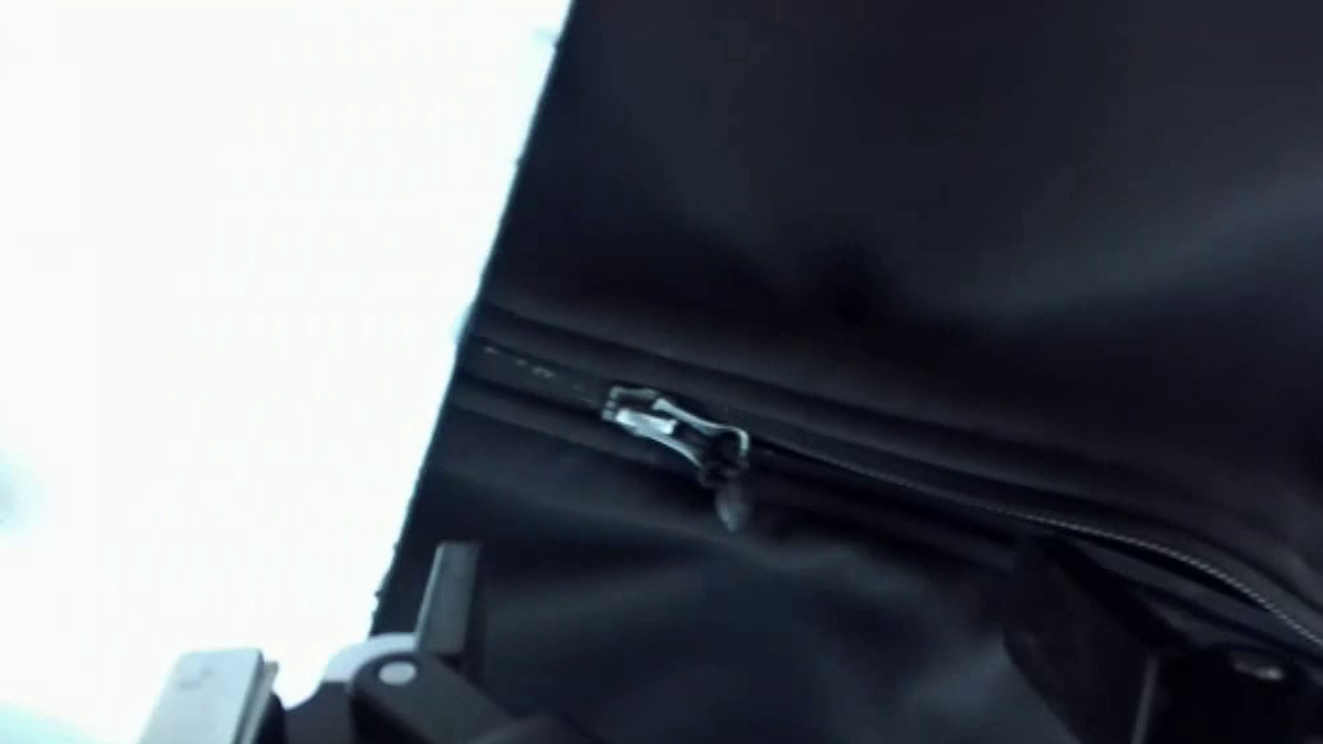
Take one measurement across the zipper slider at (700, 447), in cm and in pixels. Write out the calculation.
Real size ≈ 3.3 cm
Endpoints: (633, 387), (752, 493)
Apparent size = √((752 - 633)² + (493 - 387)²) = 159 px
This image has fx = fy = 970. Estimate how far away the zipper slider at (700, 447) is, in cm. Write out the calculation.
Depth = focal length × real size / apparent size = 970 × 3.3 / 159 = 20.1 cm
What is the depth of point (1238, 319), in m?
0.172
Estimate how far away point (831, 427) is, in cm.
18.8
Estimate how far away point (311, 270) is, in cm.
18.4
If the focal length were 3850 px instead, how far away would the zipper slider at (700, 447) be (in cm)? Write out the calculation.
Depth = focal length × real size / apparent size = 3850 × 3.3 / 159 = 79.9 cm
